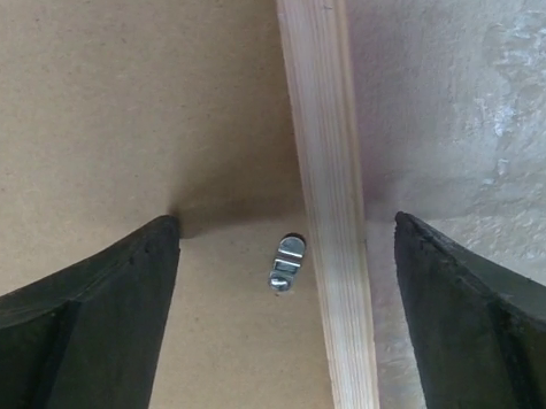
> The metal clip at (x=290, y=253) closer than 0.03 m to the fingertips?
Yes.
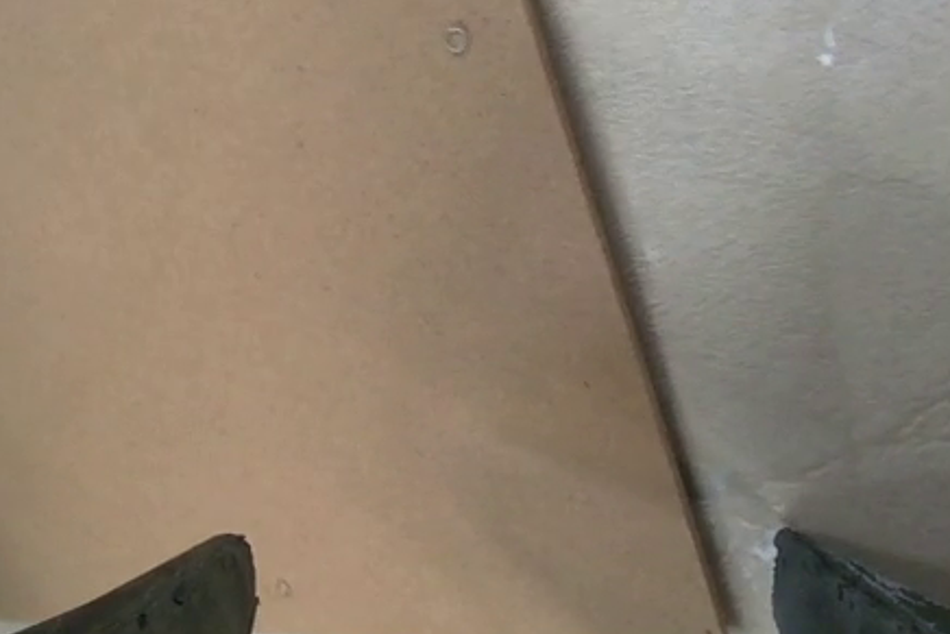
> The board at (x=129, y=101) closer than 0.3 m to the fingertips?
Yes.
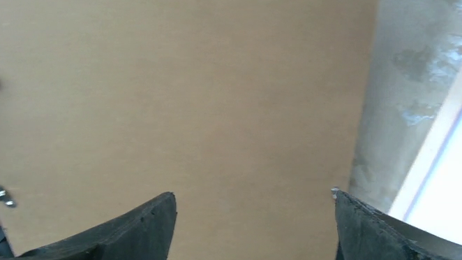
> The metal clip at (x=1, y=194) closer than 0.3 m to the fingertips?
Yes.
